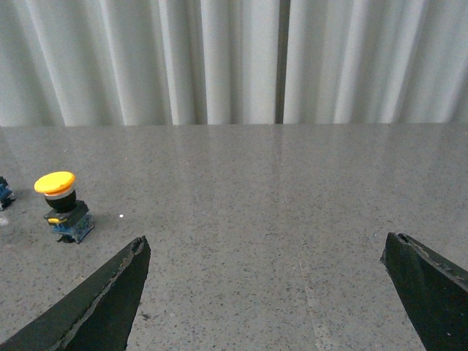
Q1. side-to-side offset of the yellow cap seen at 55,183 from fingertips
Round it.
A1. 20 centimetres left or so.

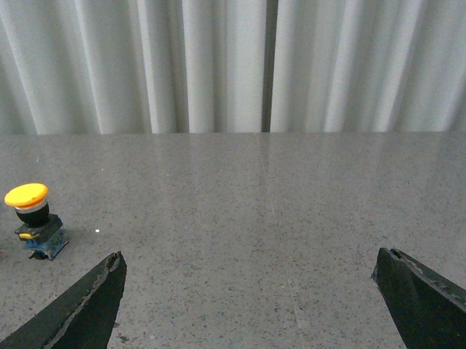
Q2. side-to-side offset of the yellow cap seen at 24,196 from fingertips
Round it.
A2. 20 centimetres left or so.

